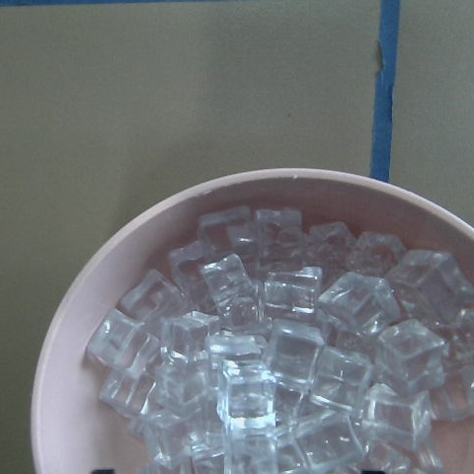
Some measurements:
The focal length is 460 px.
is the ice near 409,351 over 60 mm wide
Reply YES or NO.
NO
